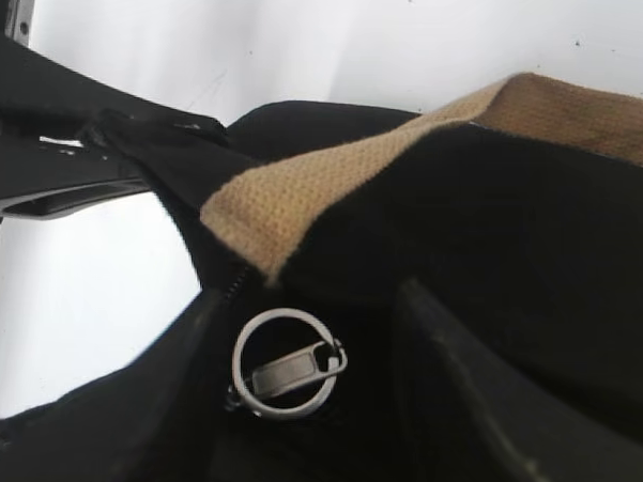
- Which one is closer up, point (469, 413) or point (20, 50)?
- Point (469, 413)
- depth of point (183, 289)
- Roughly 348 mm
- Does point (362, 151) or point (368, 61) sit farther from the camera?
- Point (368, 61)
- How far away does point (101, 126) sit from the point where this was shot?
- Roughly 131 mm
